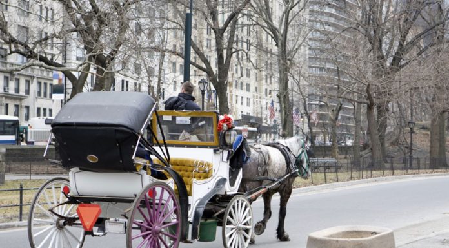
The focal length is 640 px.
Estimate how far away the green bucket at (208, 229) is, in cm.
964.1
